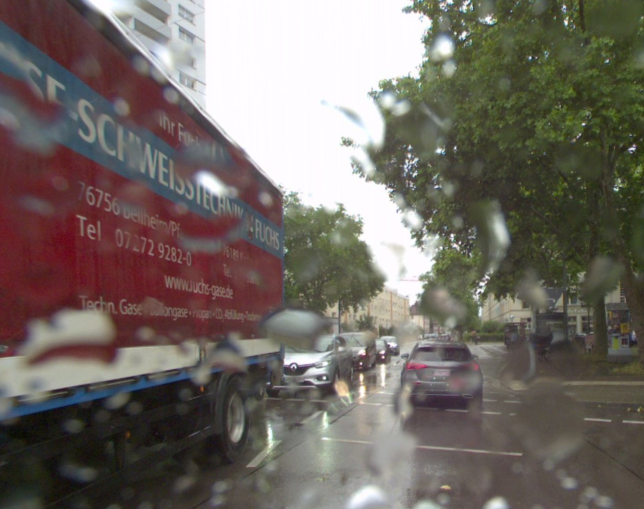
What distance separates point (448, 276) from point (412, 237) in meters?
10.9

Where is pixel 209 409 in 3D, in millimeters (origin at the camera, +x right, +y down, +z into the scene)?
(-1207, 1732, 5849)

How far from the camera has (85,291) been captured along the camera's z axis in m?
3.68

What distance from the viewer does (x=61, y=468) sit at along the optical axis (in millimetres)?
3013

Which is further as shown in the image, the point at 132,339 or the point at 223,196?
the point at 223,196

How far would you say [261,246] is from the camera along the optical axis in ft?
24.4

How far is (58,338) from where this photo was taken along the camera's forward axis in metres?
3.38

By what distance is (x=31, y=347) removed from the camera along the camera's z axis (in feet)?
10.4

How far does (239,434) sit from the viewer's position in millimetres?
6663

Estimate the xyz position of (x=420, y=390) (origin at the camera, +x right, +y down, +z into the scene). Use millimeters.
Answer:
(1979, 2657, 9669)

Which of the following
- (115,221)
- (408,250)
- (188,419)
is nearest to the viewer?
(115,221)

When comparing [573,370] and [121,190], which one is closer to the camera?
[121,190]

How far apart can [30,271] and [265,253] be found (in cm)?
476

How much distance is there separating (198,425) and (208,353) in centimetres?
90

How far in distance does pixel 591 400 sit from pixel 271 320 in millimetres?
7673

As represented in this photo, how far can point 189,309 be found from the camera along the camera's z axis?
17.0ft

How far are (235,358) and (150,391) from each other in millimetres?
2030

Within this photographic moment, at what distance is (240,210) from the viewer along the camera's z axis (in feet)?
22.5

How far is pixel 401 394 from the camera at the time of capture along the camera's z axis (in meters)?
9.78

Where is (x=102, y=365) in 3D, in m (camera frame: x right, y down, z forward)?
(-1.46, 0.78, 3.80)

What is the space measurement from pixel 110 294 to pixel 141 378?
2.45ft

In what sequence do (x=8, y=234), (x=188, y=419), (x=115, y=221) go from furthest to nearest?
(x=188, y=419) > (x=115, y=221) > (x=8, y=234)

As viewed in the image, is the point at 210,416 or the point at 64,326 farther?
the point at 210,416
